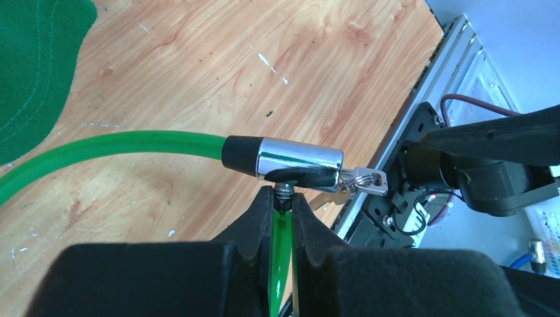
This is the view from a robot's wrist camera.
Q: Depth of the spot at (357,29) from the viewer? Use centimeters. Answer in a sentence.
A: From the viewpoint of this photo, the spot at (357,29) is 36.5 centimeters away.
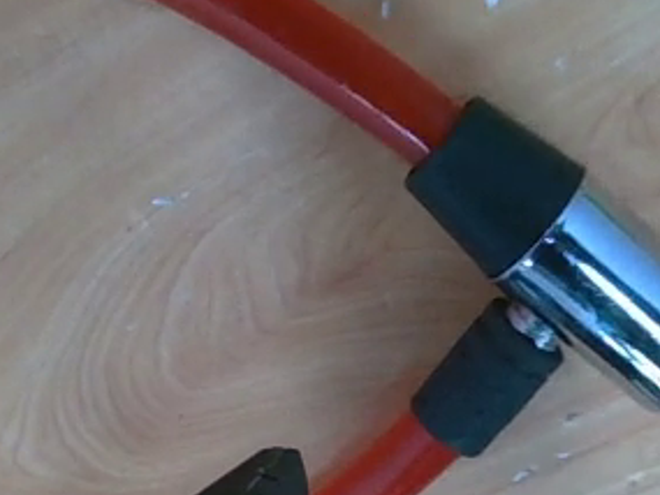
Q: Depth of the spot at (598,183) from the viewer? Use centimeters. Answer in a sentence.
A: From the viewpoint of this photo, the spot at (598,183) is 17.6 centimeters away.
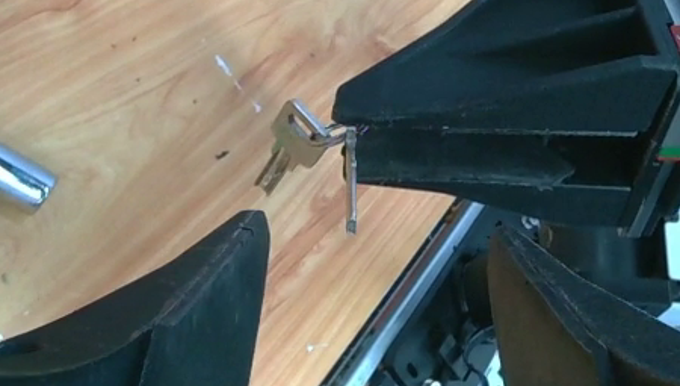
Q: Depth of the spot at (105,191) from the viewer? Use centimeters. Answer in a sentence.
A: From the viewpoint of this photo, the spot at (105,191) is 33.5 centimeters away.
